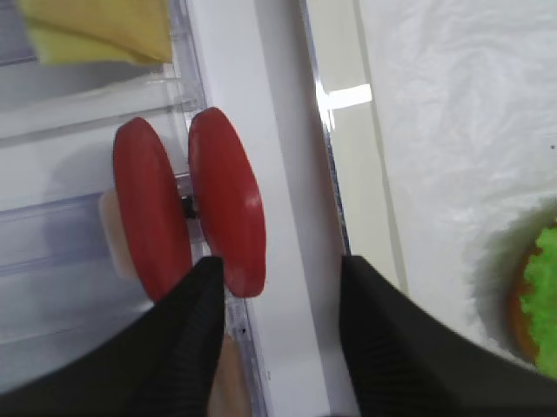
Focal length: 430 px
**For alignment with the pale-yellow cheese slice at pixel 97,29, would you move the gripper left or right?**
Left

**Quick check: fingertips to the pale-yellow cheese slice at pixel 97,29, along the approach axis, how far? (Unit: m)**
0.072 meters

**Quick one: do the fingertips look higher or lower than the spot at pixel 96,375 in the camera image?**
Higher

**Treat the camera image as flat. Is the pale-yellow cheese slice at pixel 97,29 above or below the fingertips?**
Above

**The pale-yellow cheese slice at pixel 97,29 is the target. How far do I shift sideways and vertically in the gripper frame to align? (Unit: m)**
Left: 0.070 meters, up: 0.067 meters

